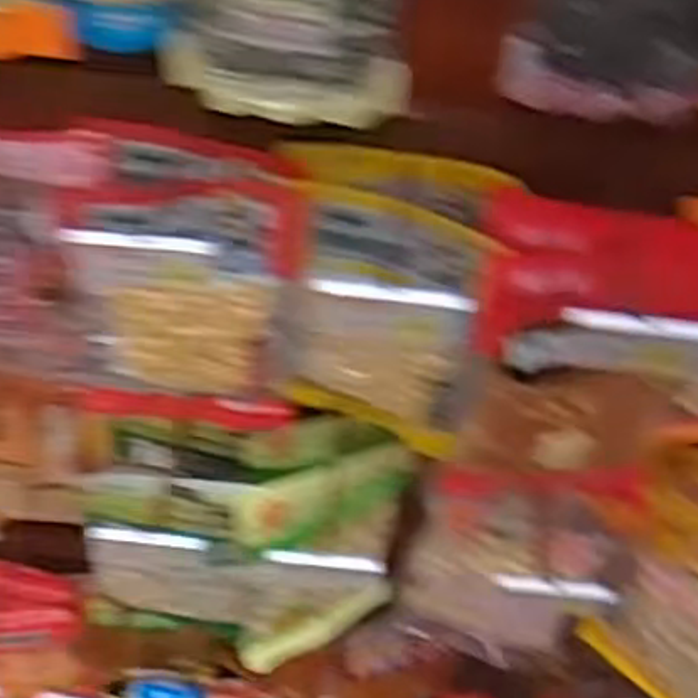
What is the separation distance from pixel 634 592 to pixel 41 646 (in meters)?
0.64

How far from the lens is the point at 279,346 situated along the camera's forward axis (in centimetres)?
85.6

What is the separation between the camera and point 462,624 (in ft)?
3.60

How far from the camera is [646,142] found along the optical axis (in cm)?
83.6

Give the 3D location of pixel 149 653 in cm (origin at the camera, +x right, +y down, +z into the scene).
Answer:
(-24.9, 37.8, 132.7)

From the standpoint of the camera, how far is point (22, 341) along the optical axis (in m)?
0.90

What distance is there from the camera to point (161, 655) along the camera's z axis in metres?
1.34

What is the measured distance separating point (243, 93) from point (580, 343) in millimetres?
275

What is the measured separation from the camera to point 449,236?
76.7cm

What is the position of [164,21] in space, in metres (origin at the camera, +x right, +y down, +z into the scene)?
(-0.120, -0.208, 0.741)

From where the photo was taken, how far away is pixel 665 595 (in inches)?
40.48

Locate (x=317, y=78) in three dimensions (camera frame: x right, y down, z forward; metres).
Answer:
(-0.021, -0.172, 0.748)

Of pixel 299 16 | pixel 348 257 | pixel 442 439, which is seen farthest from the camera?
pixel 442 439

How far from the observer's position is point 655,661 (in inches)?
41.72

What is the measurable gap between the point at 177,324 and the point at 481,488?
0.30 m

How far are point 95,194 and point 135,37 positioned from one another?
103mm

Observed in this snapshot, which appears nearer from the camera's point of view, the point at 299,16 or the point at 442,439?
the point at 299,16

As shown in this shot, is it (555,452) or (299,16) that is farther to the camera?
(555,452)

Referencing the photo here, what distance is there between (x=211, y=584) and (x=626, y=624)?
40.9 centimetres

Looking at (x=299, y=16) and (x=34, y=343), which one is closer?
(x=299, y=16)

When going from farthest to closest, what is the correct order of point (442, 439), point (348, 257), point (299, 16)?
1. point (442, 439)
2. point (348, 257)
3. point (299, 16)

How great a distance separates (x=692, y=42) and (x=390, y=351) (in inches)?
11.14

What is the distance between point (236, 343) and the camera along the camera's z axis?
0.85 m
